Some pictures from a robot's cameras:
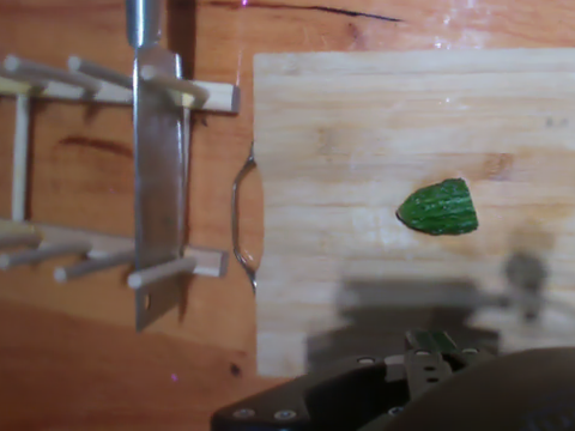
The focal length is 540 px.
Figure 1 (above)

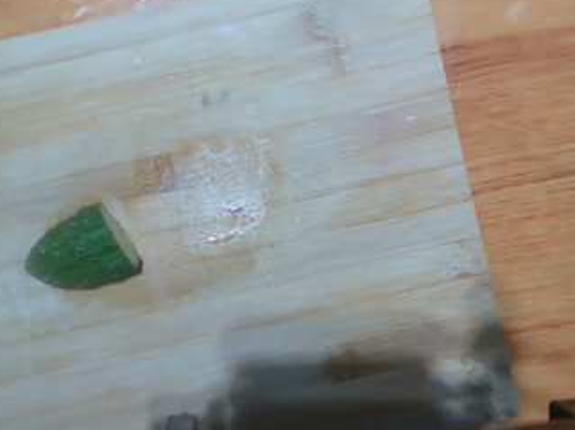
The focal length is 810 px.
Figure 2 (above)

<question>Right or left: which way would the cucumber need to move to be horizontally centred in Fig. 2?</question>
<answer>right</answer>
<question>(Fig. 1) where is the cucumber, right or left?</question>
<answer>right</answer>
